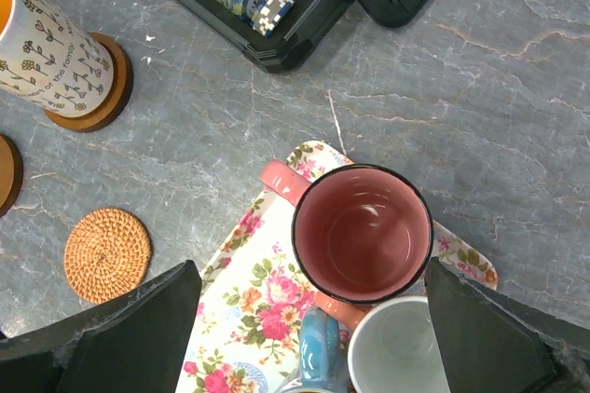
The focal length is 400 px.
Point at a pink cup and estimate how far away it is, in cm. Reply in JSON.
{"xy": [363, 223], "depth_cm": 36.1}
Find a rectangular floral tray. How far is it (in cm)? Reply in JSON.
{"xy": [258, 292], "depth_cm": 37.8}
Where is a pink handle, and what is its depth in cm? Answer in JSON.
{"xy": [281, 177], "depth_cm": 26.9}
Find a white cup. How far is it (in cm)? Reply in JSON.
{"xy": [398, 377], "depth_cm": 30.5}
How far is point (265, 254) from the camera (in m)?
0.380
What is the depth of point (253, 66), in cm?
40.7
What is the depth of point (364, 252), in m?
0.358
